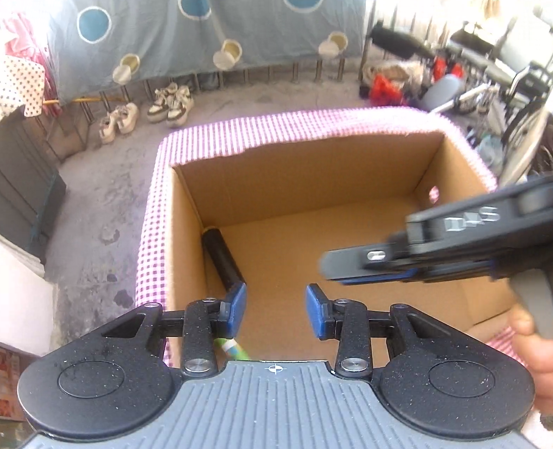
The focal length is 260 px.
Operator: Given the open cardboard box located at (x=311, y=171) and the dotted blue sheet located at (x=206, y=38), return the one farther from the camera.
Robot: The dotted blue sheet is more distant.
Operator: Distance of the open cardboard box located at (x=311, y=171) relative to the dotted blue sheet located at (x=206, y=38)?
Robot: It comes to 1.203 m.
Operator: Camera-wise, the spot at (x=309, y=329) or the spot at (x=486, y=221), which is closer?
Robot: That would be the spot at (x=486, y=221).
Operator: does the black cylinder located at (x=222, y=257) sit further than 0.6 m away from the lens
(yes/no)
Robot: no
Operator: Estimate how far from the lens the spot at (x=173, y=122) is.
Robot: 1.121 m, roughly.
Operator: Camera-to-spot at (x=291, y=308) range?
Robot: It's about 0.250 m away.
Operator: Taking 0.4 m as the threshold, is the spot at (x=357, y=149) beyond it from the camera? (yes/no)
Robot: no
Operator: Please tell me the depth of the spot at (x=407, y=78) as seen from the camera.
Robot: The depth is 1.115 m.
